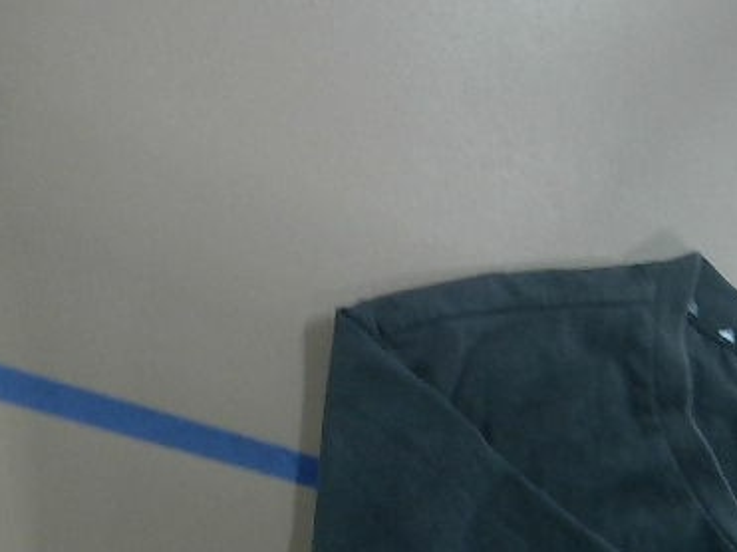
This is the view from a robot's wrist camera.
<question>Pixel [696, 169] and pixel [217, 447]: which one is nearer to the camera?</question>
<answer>pixel [217, 447]</answer>
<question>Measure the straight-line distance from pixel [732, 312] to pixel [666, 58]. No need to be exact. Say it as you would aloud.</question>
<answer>one hundred nine millimetres</answer>
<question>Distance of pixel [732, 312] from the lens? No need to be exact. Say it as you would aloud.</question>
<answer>three hundred seventy-two millimetres</answer>
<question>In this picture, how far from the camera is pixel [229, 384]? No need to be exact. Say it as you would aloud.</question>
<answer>two hundred ninety-nine millimetres</answer>
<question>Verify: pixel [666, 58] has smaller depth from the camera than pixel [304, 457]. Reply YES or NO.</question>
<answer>NO</answer>
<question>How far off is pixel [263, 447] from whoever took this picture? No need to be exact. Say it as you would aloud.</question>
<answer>three hundred one millimetres</answer>
